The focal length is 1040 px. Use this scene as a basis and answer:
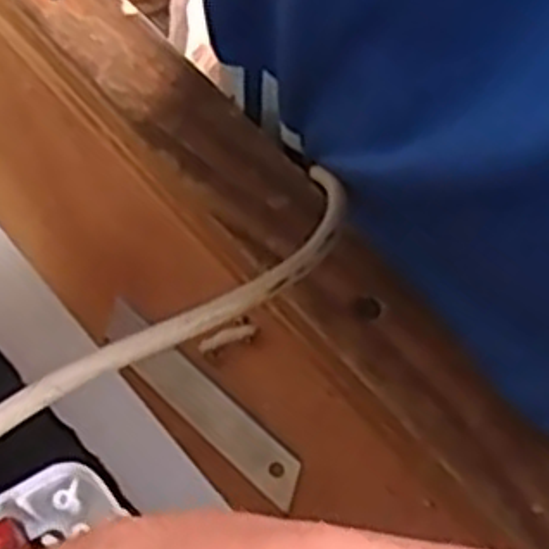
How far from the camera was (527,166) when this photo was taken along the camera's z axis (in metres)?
0.25

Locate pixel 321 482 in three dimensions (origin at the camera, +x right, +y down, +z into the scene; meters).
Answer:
(0.016, 0.071, 0.352)

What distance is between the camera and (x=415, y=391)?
0.32m

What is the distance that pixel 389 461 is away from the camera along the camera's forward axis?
1.166 feet

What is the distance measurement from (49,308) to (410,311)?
139 mm

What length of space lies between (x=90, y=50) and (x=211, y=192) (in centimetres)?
8.6

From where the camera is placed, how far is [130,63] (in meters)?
0.40

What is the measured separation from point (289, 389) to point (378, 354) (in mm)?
53

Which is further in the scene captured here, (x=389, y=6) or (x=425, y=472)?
(x=425, y=472)

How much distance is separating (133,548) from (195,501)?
13.5cm

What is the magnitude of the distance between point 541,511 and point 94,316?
180 millimetres

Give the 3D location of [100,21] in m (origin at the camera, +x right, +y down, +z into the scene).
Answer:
(-0.069, -0.101, 0.412)

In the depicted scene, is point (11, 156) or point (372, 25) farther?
point (11, 156)

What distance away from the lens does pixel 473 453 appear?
1.026 feet

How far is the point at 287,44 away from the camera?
32.0cm

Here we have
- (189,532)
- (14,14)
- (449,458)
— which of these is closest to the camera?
(189,532)

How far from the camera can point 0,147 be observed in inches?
17.15

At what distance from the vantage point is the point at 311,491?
13.80 inches

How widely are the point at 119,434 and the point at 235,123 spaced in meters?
0.12

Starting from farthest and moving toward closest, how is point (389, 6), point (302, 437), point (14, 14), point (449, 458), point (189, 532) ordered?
1. point (14, 14)
2. point (302, 437)
3. point (449, 458)
4. point (389, 6)
5. point (189, 532)

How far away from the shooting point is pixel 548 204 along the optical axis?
0.25 meters

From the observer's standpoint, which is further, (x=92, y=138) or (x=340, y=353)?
(x=92, y=138)

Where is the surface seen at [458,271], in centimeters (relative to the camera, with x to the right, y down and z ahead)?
(5.5, -0.1, 31.0)
